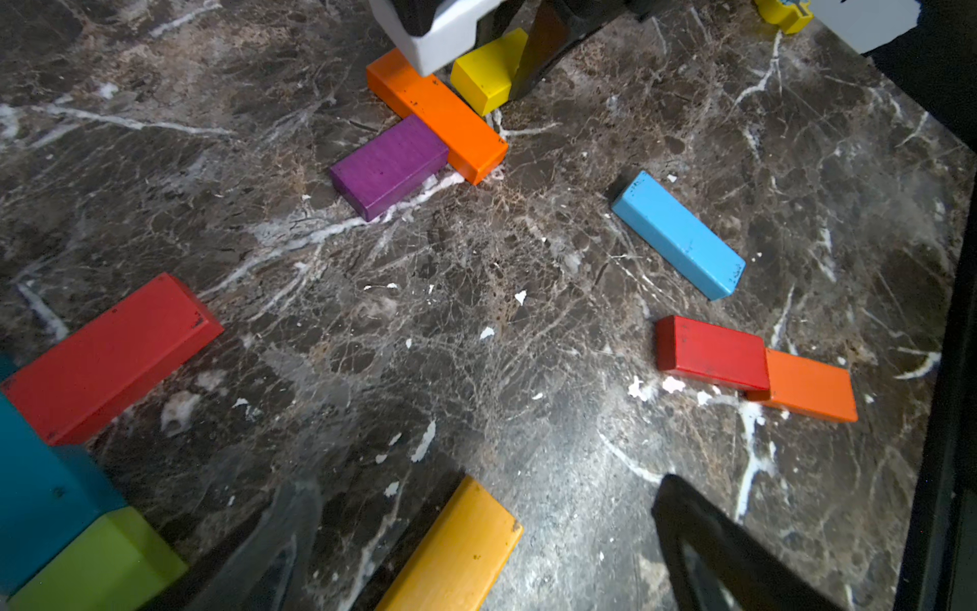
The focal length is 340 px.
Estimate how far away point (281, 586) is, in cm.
8.1
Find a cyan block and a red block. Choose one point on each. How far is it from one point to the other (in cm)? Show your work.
Cyan block: at (680, 235), depth ≈ 21.2 cm
Red block: at (711, 352), depth ≈ 19.1 cm
Gap across the image ≈ 6.5 cm
Depth gap = 21.2 - 19.1 = 2.1 cm
Total distance = √(gap across the image² + depth gap²) = √(6.5² + 2.1²) = 6.8 cm
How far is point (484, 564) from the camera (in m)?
0.137
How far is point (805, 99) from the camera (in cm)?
31.1
